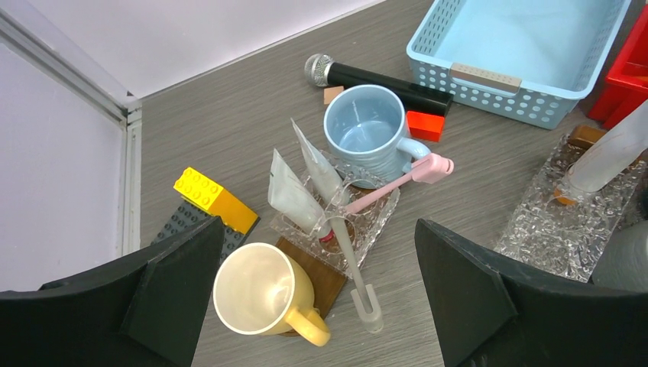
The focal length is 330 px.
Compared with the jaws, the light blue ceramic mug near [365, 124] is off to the right.
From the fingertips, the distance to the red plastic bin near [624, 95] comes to 40.7 cm.
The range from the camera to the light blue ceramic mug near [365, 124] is 44.7 cm.
